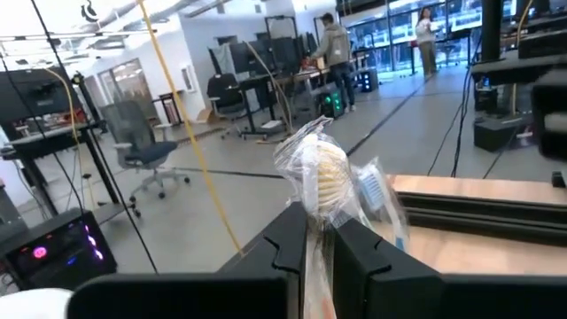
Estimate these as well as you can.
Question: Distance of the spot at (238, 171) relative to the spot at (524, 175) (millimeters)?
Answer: About 2226 mm

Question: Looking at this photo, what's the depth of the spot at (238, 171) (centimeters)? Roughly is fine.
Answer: About 285 cm

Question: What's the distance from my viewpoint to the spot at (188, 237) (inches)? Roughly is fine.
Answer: About 79 in

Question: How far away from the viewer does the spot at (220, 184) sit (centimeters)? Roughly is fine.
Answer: About 266 cm

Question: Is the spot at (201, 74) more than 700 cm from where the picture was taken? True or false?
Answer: False

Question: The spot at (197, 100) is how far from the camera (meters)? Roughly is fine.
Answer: About 5.38 m

